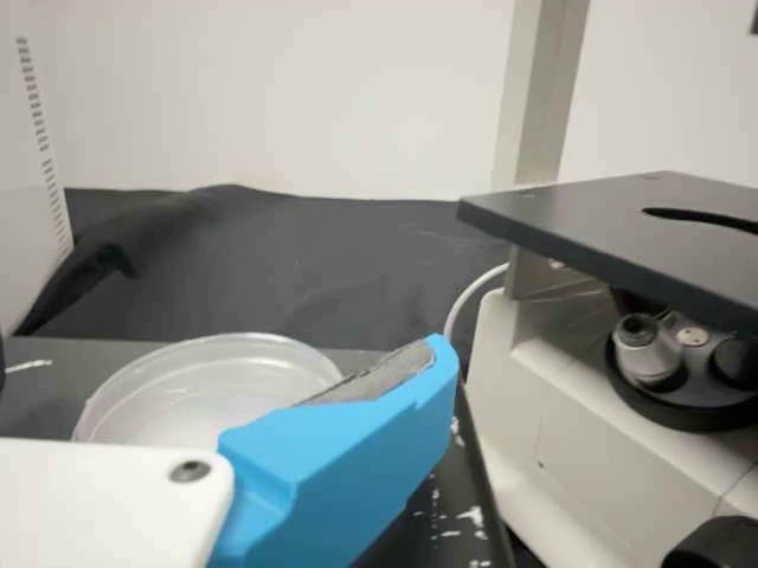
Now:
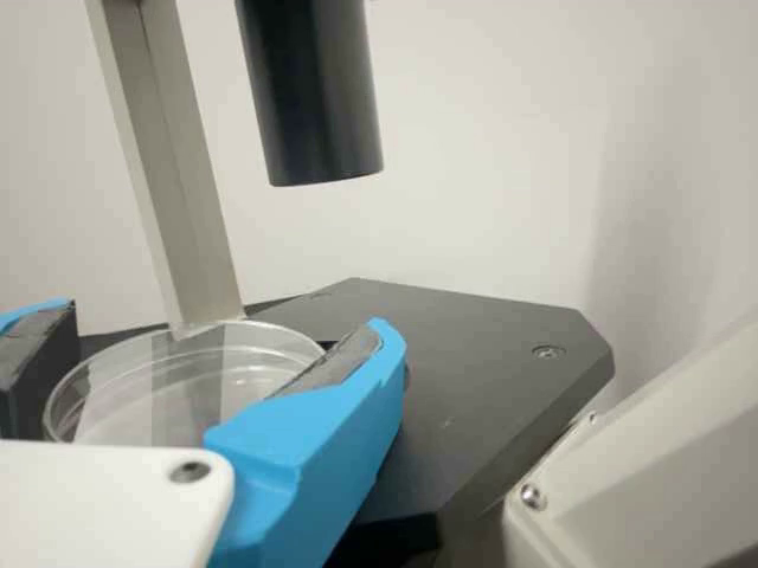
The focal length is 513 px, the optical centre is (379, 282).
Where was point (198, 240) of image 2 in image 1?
[544, 128]
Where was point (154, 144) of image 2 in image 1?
[546, 27]
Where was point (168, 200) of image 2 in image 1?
[537, 83]
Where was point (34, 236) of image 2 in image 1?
[259, 122]
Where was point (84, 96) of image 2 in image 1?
out of view
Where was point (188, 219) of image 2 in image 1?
[544, 105]
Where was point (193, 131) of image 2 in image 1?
[577, 22]
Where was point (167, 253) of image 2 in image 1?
[518, 133]
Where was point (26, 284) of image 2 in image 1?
[240, 164]
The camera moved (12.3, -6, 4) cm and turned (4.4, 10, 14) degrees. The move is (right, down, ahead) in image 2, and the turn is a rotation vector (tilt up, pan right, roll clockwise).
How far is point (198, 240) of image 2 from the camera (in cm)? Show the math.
Match in image 1: (544, 128)
Lens distortion: small
Corrected for the turn = (544, 128) rotated by (-4.4, -10, -14) degrees = (413, 151)
Disparity in x = 413 − 198 = 215 px
Pixels from centre = 413 − 379 = 34 px
Depth = (focal length × move right − pixels from centre × move ahead) / disparity = (513 × 12.3 − 34 × 4) / 215 = (6309.9 − 136) / 215 = 6173.9 / 215 = 28.7 cm
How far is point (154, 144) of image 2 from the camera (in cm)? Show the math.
Match in image 1: (546, 27)
Lens distortion: small
Corrected for the turn = (546, 27) rotated by (-4.4, -10, -14) degrees = (391, 61)
Disparity in x = 391 − 154 = 237 px
Pixels from centre = 391 − 379 = 12 px
Depth = (focal length × move right − pixels from centre × move ahead) / disparity = (513 × 12.3 − 12 × 4) / 237 = (6309.9 − 48) / 237 = 6261.9 / 237 = 26.4 cm
